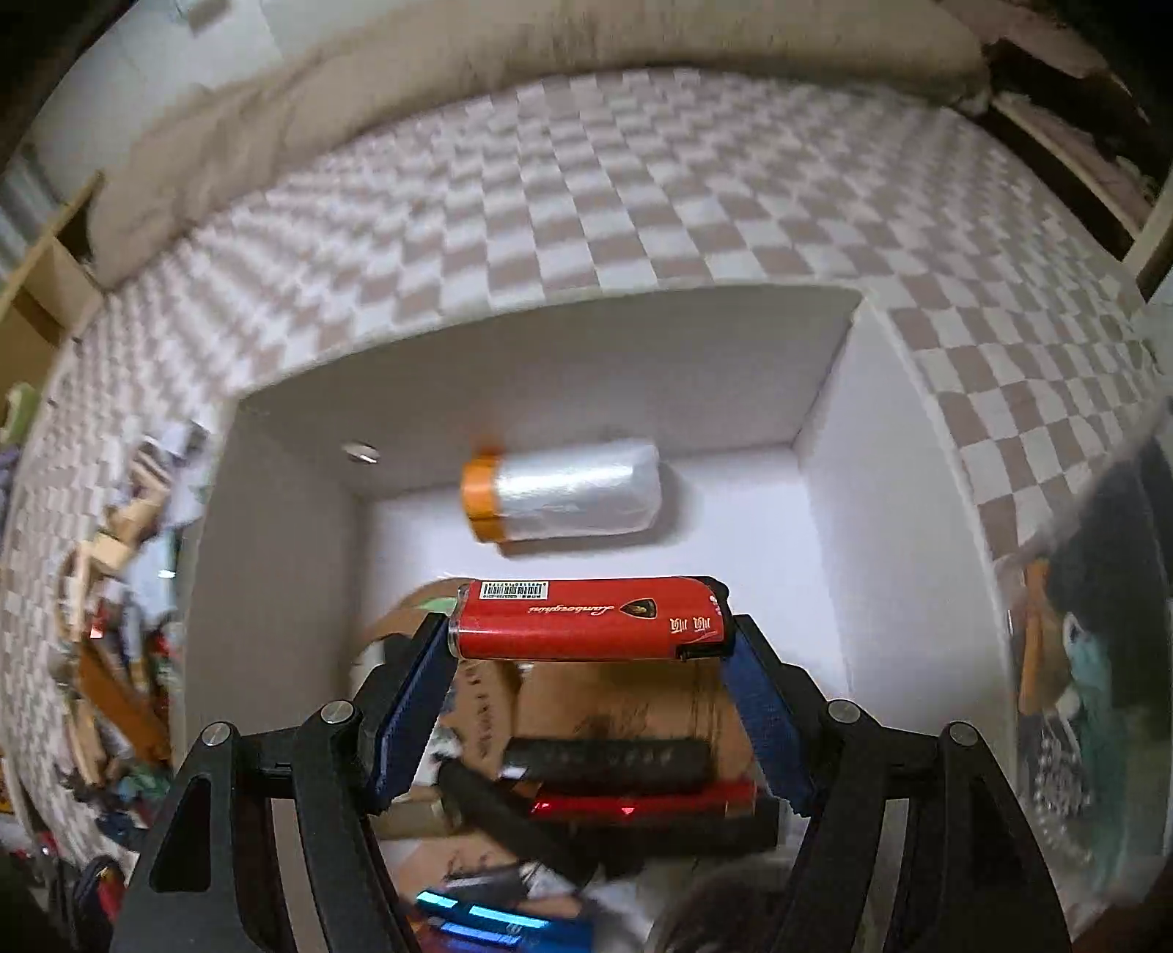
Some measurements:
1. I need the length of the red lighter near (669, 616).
6.9 centimeters.
